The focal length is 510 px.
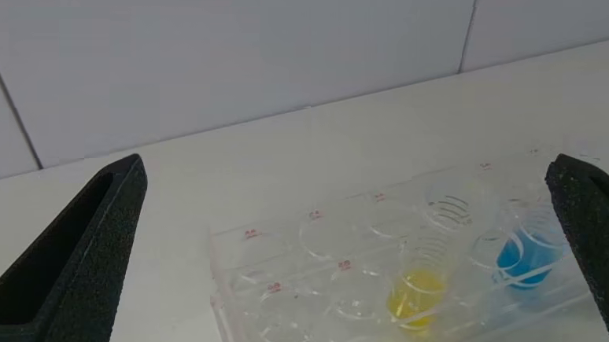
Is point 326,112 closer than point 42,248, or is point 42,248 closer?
point 42,248

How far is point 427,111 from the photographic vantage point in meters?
0.46

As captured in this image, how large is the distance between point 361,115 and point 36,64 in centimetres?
26.1

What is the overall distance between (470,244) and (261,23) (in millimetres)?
228

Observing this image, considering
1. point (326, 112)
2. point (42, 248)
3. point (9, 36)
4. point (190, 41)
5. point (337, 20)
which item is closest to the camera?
point (42, 248)

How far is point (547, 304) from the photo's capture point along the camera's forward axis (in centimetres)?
31.3

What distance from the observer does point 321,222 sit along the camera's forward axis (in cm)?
36.5

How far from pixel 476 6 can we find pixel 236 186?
27.6 centimetres

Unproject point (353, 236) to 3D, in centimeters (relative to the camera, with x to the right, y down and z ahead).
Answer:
(3.4, 4.6, 35.6)

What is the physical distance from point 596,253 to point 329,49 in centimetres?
36.2

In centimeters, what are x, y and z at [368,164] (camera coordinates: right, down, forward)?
(5.2, -0.5, 41.1)

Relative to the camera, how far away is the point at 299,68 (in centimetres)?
43.9

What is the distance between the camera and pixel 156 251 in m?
0.35

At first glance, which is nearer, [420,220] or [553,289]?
[553,289]

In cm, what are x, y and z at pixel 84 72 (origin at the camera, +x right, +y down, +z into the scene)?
(-16.1, -7.2, 37.2)

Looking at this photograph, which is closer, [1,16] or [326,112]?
[1,16]

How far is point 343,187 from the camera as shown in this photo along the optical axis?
39.3 cm

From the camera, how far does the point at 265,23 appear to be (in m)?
0.40

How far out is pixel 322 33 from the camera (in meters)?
0.43

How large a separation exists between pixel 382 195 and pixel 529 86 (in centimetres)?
21.5

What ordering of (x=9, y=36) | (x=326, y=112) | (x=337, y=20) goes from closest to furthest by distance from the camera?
(x=9, y=36)
(x=337, y=20)
(x=326, y=112)

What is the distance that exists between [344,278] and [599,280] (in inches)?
9.35

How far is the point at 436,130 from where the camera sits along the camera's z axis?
44.1cm
